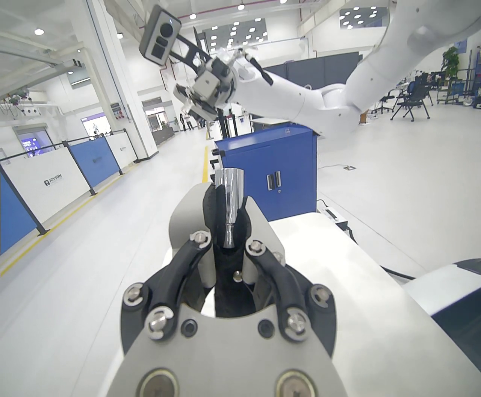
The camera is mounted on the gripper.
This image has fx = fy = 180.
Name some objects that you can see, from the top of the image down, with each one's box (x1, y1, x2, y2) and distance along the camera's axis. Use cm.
- dark gray partition: [323, 52, 360, 85]; 355.6 cm
- dark gray partition: [286, 58, 326, 89]; 351.9 cm
- black office chair: [390, 85, 431, 122]; 390.6 cm
- blue metal cabinet: [215, 124, 317, 221]; 116.0 cm
- dark gray partition: [152, 127, 174, 145]; 702.9 cm
- white barrier panel: [106, 132, 137, 169]; 501.5 cm
- blue barrier panel: [71, 138, 119, 187]; 395.0 cm
- white barrier panel: [4, 148, 89, 223]; 275.0 cm
- white power supply box: [318, 206, 348, 231]; 155.6 cm

